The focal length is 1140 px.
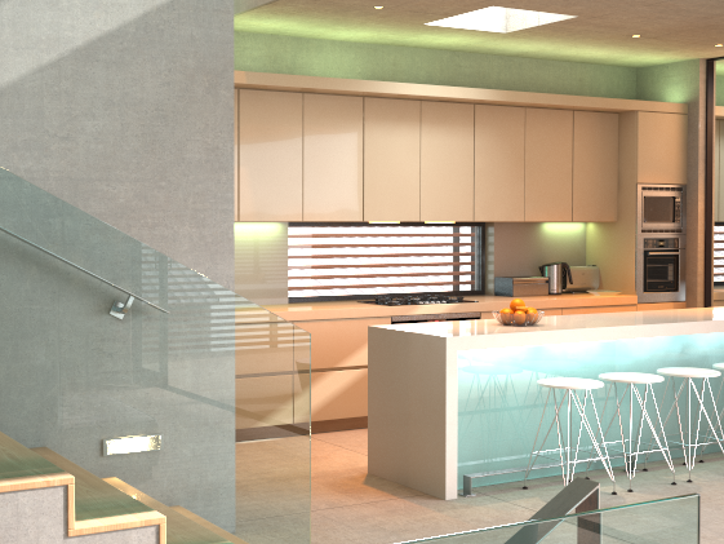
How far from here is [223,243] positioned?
554 centimetres

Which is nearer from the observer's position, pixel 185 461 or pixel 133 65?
pixel 185 461

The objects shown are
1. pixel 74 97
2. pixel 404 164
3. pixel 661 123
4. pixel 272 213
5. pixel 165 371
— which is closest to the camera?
pixel 165 371

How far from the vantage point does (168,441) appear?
13.1 feet

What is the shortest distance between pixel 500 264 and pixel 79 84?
540 cm

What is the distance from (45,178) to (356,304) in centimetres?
400

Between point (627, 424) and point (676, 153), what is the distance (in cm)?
361

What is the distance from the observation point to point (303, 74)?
877cm

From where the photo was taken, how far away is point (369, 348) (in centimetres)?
694

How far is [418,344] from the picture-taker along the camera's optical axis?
6.50 metres

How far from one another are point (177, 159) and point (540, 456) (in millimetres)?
2946

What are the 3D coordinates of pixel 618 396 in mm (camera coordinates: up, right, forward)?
(-774, 1603, 7214)

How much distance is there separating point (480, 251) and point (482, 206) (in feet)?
2.51

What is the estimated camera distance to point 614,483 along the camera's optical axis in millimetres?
6495

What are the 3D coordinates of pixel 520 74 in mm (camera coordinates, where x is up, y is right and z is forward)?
(1710, 1371, 9908)

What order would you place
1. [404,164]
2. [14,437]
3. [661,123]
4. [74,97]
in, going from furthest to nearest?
[661,123]
[404,164]
[74,97]
[14,437]

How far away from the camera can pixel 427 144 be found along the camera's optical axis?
29.3 feet

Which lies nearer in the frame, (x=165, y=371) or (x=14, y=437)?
(x=14, y=437)

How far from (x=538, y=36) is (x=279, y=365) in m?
5.32

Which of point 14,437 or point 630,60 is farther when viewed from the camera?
point 630,60

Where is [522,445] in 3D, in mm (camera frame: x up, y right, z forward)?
(-1022, 944, 6808)

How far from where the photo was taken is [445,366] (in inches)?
247

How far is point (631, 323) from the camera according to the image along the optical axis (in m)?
7.15
